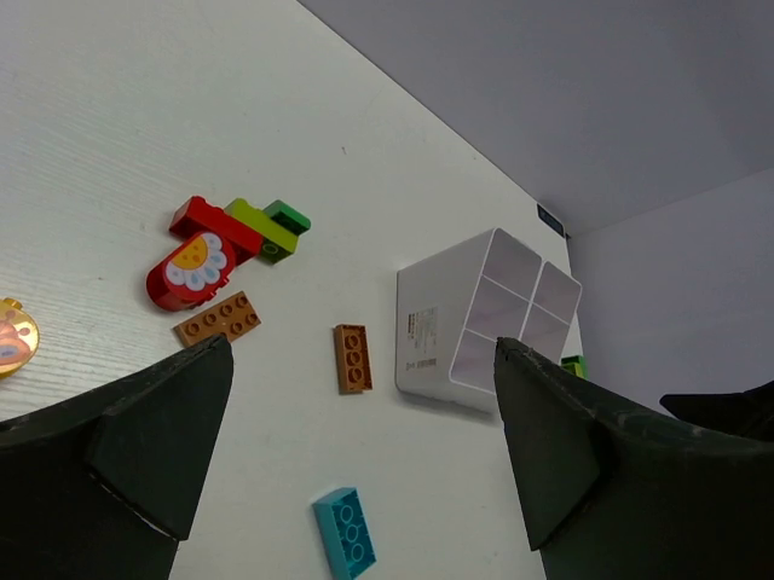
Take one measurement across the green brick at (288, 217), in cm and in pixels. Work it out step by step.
Actual size ≈ 3.7 cm
Opposite edges: (269, 205), (307, 229)
Size in pixels = √((307 - 269)² + (229 - 205)²) = 45 px
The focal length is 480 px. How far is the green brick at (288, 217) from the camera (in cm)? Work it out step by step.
Depth = focal length · actual size / size in pixels = 480 · 3.7 / 45 = 39.5 cm
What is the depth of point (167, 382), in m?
0.104
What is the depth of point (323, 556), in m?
0.387
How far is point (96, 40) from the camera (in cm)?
36.8
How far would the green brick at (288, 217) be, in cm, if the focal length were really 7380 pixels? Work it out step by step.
Depth = focal length · actual size / size in pixels = 7380 · 3.7 / 45 = 606.8 cm
